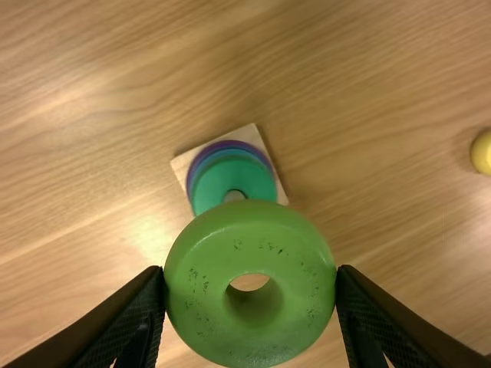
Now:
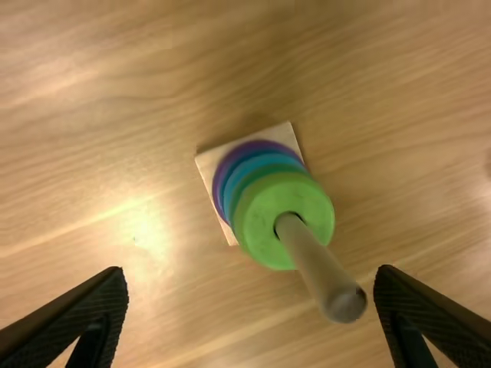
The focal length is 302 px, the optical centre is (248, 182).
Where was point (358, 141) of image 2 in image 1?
[324, 136]
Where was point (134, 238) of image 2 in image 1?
[122, 238]
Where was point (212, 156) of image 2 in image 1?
[186, 158]
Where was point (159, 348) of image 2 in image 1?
hidden
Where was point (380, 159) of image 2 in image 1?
[346, 152]
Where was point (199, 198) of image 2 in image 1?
[179, 198]
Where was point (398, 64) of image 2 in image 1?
[354, 64]
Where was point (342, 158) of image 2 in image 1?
[310, 153]
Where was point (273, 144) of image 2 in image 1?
[238, 142]
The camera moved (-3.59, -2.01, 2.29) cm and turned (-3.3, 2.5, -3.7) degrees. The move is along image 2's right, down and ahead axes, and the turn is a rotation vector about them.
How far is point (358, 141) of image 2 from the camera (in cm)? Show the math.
Same point in image 1: (324, 136)
Lens distortion: small
With the camera's turn undone = (324, 136) rotated by (3.3, -2.5, 3.7) degrees = (314, 123)
Shift in x = 314 - 358 = -44 px
Pixels from centre = 314 - 248 = 66 px
Depth = (focal length · move right - pixels from centre · move ahead) / shift = (302 · (-3.59) - 66 · 2.29) / (-44) = (-1084.18 - 151.14) / (-44) = -1235.32 / (-44) = 28.1 cm
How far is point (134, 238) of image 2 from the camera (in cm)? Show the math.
Same point in image 1: (122, 238)
Lens distortion: small
With the camera's turn undone = (122, 238) rotated by (3.3, -2.5, 3.7) degrees = (105, 212)
Shift in x = 105 - 134 = -29 px
Pixels from centre = 105 - 248 = -143 px
Depth = (focal length · move right - pixels from centre · move ahead) / shift = (302 · (-3.59) - (-143) · 2.29) / (-29) = (-1084.18 - (-327.47)) / (-29) = -756.71 / (-29) = 26.1 cm
